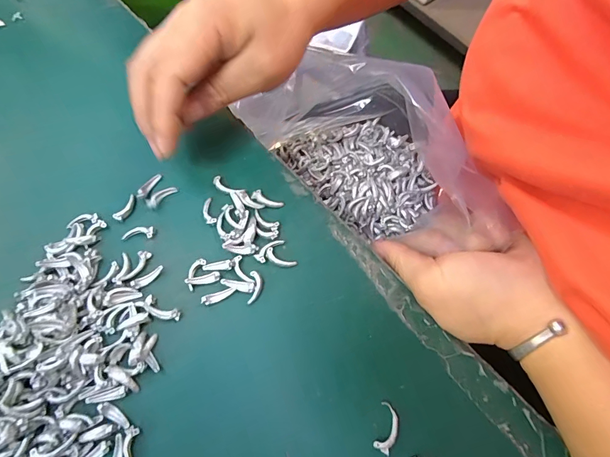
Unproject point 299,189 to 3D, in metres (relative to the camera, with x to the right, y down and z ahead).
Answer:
(-0.004, -0.026, 0.251)

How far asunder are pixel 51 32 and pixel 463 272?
0.371 meters

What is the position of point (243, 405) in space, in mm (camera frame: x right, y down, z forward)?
(-33, 95, 199)

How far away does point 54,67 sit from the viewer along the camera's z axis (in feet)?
0.994

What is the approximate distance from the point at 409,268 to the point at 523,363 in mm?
72

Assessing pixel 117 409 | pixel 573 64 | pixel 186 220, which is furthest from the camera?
pixel 186 220

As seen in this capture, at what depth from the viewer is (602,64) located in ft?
0.549

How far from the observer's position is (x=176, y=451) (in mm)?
190

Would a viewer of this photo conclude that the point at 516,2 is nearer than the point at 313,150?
Yes

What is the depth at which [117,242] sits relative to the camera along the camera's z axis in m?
0.235

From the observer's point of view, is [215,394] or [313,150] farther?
[313,150]

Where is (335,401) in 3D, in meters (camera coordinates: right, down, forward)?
(0.016, 0.092, 0.199)

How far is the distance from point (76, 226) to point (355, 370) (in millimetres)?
191

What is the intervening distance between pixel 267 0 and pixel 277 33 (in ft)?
0.059

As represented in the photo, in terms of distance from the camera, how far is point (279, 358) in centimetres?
20.9

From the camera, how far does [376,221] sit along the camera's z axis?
11.95 inches

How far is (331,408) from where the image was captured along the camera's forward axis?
0.648 ft

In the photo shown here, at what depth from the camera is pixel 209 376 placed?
0.206 metres

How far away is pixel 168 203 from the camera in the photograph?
0.806ft

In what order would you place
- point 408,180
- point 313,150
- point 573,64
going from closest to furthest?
1. point 573,64
2. point 408,180
3. point 313,150

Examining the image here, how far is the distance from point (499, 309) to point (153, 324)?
7.25 inches

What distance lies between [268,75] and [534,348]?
7.88 inches

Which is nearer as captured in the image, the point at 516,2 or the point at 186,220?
the point at 516,2
